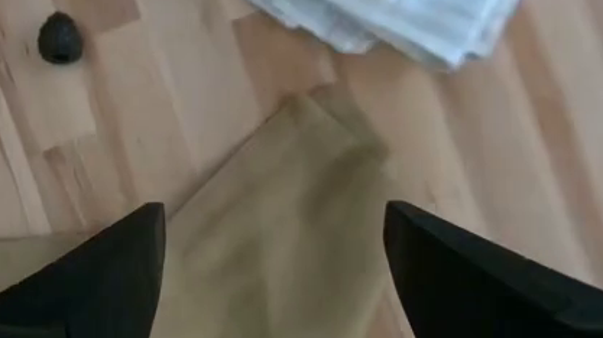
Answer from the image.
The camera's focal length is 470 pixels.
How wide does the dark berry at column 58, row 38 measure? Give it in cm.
2.2
